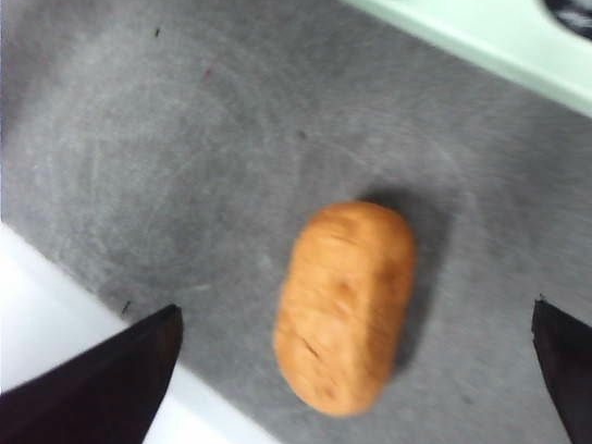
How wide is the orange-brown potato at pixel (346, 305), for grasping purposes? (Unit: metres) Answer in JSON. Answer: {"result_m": 0.055}
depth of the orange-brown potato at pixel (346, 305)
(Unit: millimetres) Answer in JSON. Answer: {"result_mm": 191}
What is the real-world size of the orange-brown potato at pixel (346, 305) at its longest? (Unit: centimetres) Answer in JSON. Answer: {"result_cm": 8.8}
